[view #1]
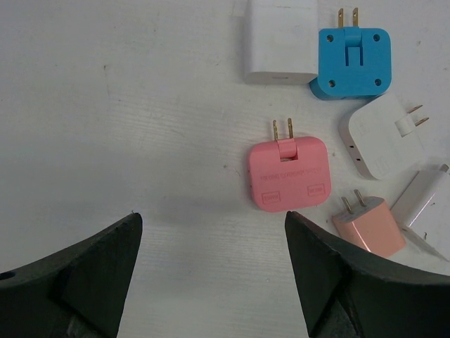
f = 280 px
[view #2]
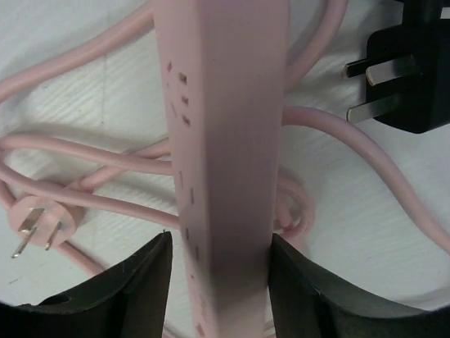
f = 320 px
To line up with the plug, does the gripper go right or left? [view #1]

right

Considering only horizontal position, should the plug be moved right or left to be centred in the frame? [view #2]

right

